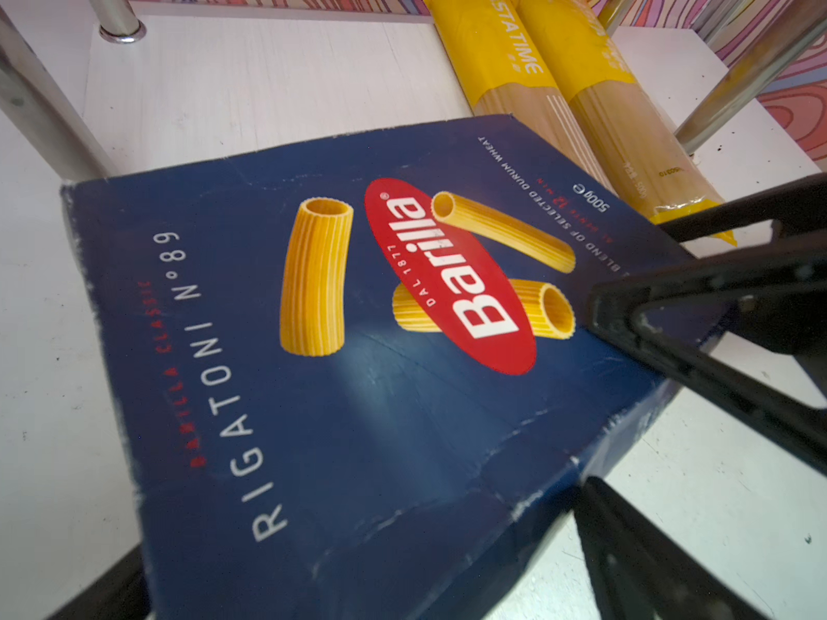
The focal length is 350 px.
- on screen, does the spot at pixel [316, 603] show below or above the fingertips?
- Below
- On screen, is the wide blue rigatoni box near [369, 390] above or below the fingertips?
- Above
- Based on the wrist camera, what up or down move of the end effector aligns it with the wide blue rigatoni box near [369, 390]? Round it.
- Up: 3 cm
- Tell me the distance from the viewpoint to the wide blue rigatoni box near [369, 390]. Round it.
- 9 cm
